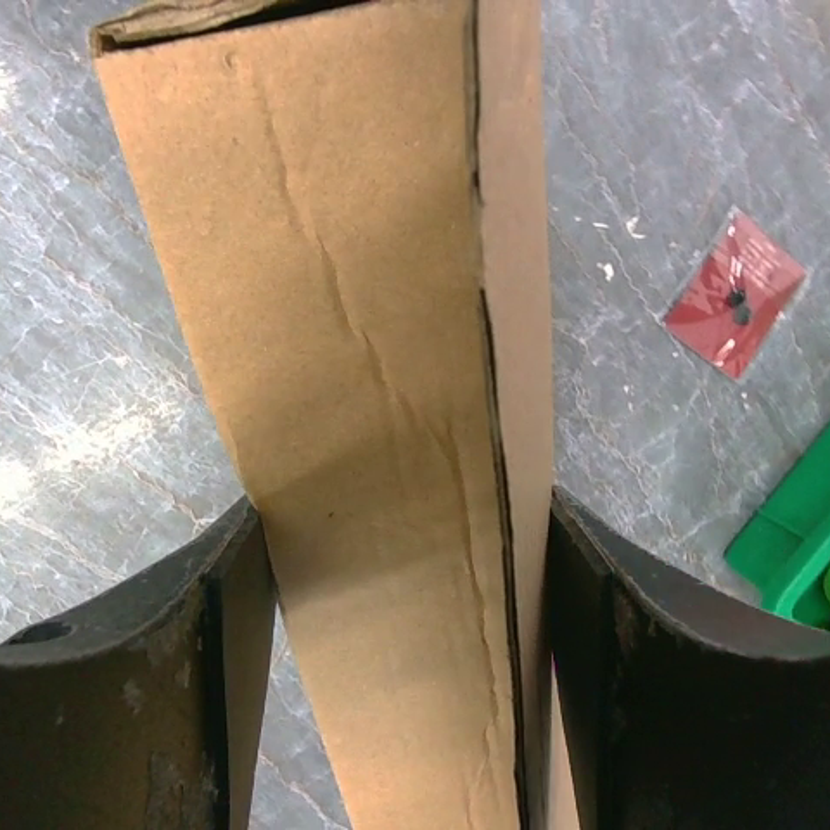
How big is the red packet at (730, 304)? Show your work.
True span ≈ 6.9 cm
Edges: (698, 354), (771, 242)
Span in pixels = √((771 − 698)² + (354 − 242)²) = 134 px
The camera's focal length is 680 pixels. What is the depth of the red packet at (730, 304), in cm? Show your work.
Distance = focal length × true span / span in pixels = 680 × 6.9 / 134 = 35.0 cm
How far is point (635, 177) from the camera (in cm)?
32.8
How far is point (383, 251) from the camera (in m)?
0.10
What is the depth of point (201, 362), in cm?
11.2
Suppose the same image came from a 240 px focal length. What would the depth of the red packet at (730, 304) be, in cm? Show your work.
Distance = focal length × true span / span in pixels = 240 × 6.9 / 134 = 12.4 cm
